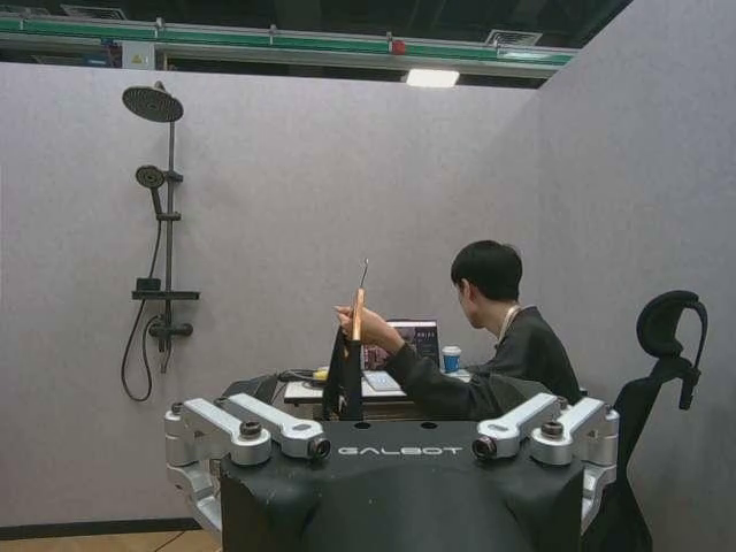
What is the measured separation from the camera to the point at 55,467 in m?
1.652

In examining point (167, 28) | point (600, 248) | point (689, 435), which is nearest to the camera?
point (689, 435)

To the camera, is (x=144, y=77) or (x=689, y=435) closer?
(x=689, y=435)

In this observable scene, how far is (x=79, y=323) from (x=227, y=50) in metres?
2.599

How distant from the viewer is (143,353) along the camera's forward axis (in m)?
1.695

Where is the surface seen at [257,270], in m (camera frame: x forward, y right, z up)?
(1.756, -0.486, -0.045)

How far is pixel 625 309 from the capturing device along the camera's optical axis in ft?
4.506

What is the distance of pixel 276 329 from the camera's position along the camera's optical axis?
1753 millimetres

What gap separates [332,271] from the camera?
5.873 feet

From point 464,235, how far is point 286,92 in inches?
41.05

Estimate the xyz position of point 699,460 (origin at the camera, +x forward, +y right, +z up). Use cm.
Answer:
(111.8, 93.9, -56.6)

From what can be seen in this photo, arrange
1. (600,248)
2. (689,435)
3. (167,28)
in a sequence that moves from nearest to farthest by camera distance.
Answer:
(689,435), (600,248), (167,28)

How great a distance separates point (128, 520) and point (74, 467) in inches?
12.66

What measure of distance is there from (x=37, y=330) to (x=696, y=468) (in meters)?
2.407

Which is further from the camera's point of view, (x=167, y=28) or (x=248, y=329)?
(x=167, y=28)

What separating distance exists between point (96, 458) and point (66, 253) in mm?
883

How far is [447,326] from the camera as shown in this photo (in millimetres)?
1834

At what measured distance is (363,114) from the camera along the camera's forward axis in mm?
1840

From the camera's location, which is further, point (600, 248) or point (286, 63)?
point (286, 63)

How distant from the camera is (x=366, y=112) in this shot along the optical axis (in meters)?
1.842

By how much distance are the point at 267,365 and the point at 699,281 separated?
1568 mm

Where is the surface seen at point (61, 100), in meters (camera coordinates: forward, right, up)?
(1.676, -1.307, 0.684)

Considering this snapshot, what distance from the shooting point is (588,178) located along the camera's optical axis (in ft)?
5.198
